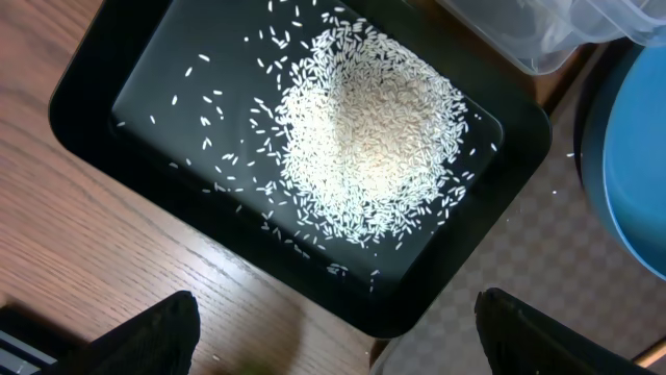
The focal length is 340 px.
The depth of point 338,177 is 9.8 inches.
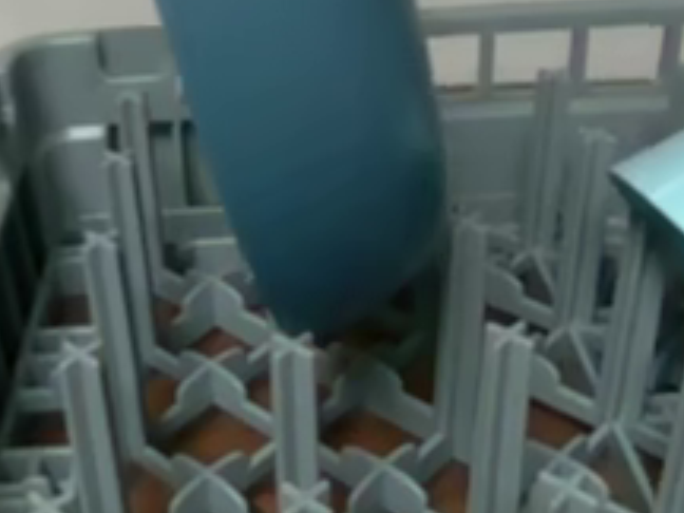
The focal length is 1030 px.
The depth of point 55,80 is 16.4 inches.
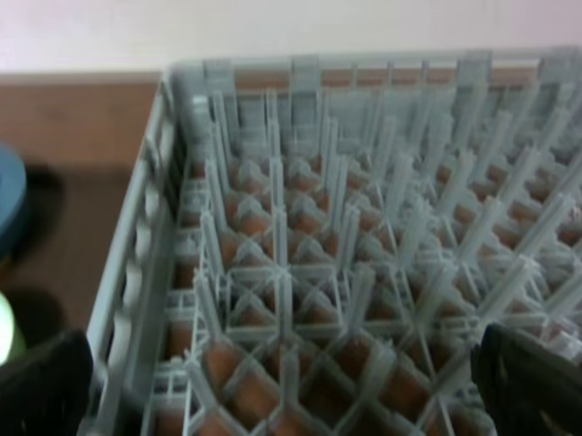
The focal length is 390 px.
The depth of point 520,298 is 13.0 inches.
